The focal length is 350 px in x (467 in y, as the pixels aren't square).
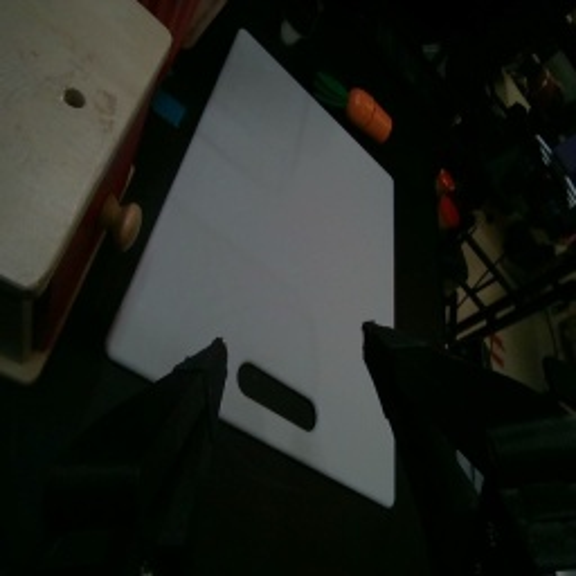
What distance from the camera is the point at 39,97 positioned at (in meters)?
0.164

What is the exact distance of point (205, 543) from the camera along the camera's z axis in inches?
10.09

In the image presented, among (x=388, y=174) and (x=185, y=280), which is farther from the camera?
(x=388, y=174)

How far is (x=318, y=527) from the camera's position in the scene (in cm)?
31.2

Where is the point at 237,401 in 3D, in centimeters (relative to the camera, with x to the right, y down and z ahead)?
(-4.4, 7.2, 30.3)

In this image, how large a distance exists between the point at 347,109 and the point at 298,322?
0.329 m

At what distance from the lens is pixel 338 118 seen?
56.3 centimetres

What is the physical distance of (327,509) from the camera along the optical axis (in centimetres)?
32.2

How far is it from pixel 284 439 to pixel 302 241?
0.571 ft

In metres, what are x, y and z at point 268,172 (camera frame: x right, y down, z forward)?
(-0.024, -0.105, 0.420)

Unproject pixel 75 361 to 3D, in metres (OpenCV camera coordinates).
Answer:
(-0.150, 0.037, 0.245)

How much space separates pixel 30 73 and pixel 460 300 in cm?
246.6

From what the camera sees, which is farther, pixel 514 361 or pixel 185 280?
pixel 514 361

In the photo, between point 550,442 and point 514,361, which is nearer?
point 550,442

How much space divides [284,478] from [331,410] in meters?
0.076

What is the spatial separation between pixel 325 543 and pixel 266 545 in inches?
2.36

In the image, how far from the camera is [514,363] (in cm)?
257.4

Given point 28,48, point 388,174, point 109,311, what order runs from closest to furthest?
point 28,48 < point 109,311 < point 388,174

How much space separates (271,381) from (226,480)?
0.256 feet

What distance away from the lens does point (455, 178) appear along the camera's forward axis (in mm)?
1159

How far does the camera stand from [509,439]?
72mm

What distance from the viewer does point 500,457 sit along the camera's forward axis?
2.79 inches

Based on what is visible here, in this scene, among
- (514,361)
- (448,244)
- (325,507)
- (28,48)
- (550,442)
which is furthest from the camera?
(514,361)
